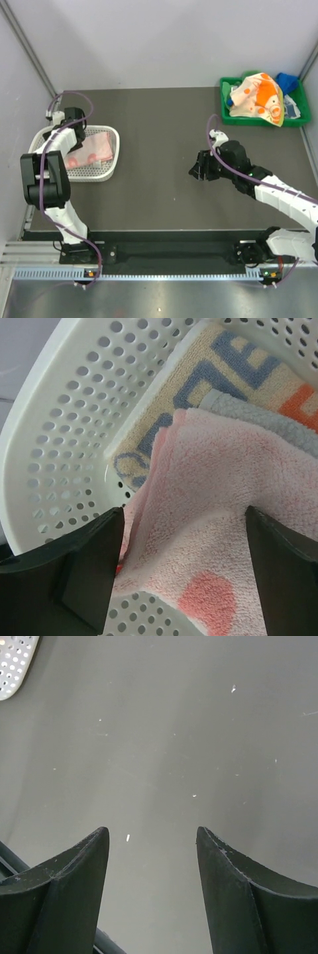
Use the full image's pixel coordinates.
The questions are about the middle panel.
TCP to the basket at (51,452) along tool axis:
6.6 cm
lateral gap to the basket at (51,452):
10.4 cm left
